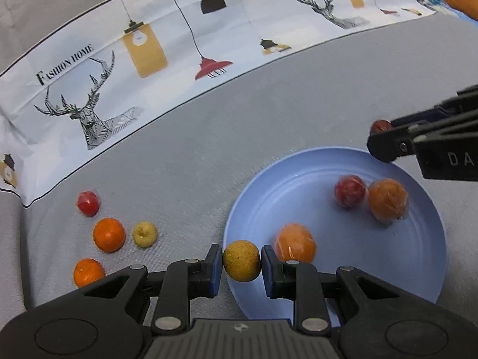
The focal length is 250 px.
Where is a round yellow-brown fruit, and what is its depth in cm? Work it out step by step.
Pixel: (241, 260)
Opposite edges: (240, 240), (242, 282)
Size in pixels = sqrt((242 - 240)^2 + (282 - 240)^2) = 42 px
Actual size: about 2.5 cm
Distance = focal length * actual size / size in pixels = 250 * 2.5 / 42 = 14.9 cm
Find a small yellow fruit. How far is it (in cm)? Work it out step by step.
Pixel: (145, 234)
Opposite edges: (139, 222), (151, 246)
Size in pixels = sqrt((151 - 139)^2 + (246 - 222)^2) = 27 px
Actual size: about 2.7 cm
Distance = focal length * actual size / size in pixels = 250 * 2.7 / 27 = 25.0 cm
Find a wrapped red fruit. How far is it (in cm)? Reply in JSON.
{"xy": [349, 191], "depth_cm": 21.6}
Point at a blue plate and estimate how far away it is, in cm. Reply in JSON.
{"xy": [432, 268], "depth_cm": 16.5}
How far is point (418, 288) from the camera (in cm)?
16.4
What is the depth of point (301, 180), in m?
0.26
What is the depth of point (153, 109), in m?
0.41
